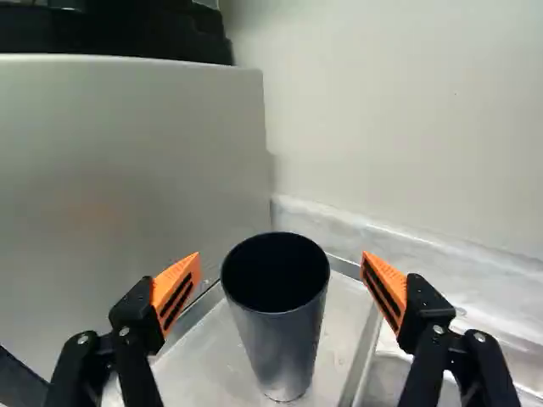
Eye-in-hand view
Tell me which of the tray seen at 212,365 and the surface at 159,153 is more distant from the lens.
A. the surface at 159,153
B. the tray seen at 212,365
B
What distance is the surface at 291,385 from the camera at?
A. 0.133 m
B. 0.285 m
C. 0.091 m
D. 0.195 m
D
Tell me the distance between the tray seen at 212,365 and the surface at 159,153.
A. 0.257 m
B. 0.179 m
A
